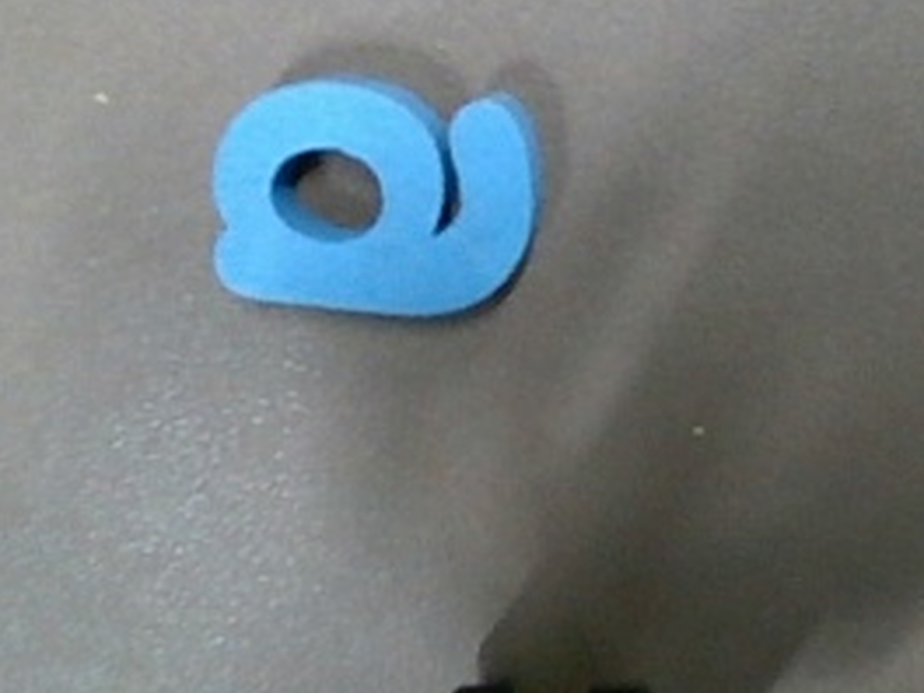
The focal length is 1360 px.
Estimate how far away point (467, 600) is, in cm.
15.7
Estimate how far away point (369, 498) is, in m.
0.15
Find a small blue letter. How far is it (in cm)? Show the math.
Pixel: (442, 250)
Opposite edges: (216, 179), (536, 215)
Size in pixels = sqrt((536 - 216)**2 + (215 - 179)**2) = 322 px
Physical size ~ 3.3 cm
Distance = focal length * physical size / size in pixels = 1360 * 3.3 / 322 = 13.9 cm
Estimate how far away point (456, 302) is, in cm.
14.0
